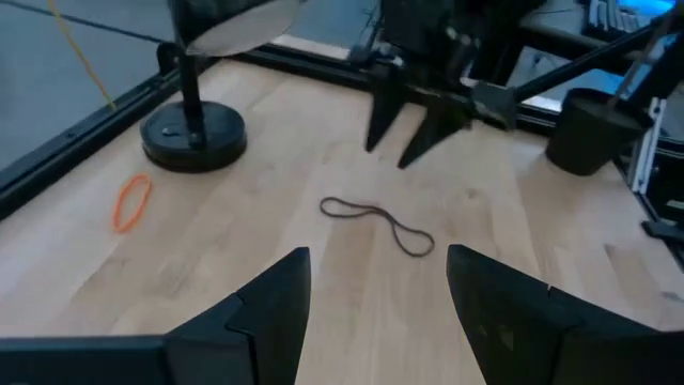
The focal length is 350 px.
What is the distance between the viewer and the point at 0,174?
1.167 ft

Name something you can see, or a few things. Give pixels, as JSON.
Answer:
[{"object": "thin brown rubber band", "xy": [385, 213]}]

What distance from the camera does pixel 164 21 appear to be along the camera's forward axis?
113.68 inches

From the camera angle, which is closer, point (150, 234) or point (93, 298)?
point (93, 298)

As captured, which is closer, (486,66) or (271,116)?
(271,116)

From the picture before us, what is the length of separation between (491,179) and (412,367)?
1.011 feet

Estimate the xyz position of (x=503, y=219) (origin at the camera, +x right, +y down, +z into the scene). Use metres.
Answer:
(0.201, 0.030, 0.435)

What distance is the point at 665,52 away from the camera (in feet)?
1.64

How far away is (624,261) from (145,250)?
535 mm

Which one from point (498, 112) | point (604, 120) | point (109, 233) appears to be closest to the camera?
point (498, 112)

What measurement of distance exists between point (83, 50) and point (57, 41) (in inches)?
8.80

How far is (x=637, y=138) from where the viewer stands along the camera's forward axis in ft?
1.57

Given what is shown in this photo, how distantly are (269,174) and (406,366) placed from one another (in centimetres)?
26.5

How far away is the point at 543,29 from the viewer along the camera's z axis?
924 millimetres

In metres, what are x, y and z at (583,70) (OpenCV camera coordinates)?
(0.373, -0.197, 0.537)

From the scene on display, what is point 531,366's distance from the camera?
2.62 inches

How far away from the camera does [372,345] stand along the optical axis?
0.29m

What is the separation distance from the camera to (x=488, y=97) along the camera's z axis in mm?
285
